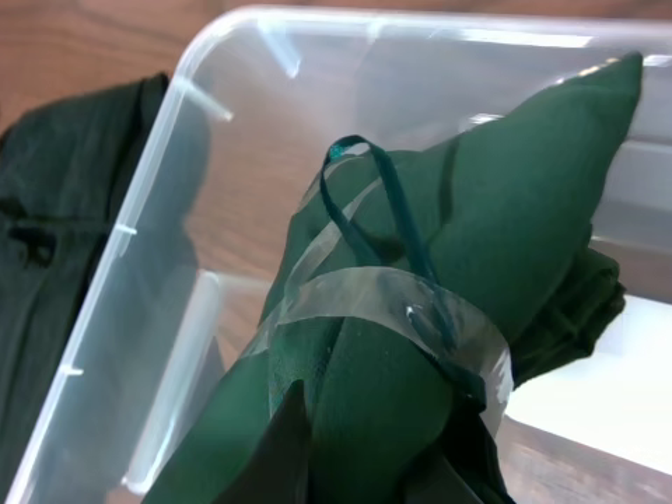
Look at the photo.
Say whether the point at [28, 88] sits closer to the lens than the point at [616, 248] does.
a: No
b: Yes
a
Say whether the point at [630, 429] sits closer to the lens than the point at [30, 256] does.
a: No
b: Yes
b
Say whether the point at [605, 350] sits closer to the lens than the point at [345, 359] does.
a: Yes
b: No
b
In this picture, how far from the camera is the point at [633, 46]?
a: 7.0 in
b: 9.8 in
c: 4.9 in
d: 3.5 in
c
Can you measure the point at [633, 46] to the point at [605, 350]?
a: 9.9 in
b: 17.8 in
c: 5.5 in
c
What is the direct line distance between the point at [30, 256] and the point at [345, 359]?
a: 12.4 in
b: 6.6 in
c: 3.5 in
a
